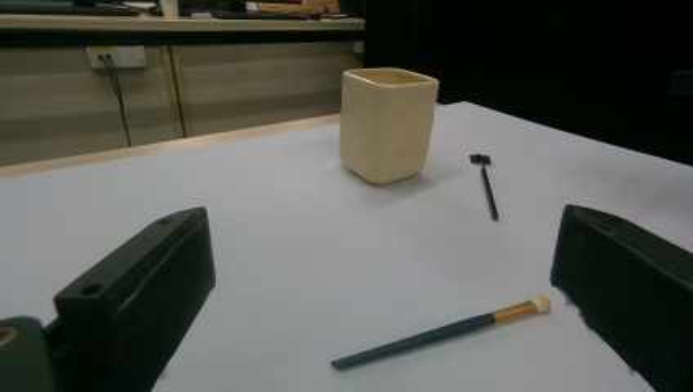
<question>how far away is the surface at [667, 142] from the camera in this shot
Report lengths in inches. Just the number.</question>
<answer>30.4</answer>
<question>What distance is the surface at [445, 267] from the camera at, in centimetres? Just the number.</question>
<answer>27.7</answer>
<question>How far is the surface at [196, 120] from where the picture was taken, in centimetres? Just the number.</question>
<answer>149.1</answer>
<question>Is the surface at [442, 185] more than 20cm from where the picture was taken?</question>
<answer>Yes</answer>
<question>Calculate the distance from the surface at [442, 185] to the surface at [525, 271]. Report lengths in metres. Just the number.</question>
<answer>0.147</answer>
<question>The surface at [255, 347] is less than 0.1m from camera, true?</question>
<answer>No</answer>
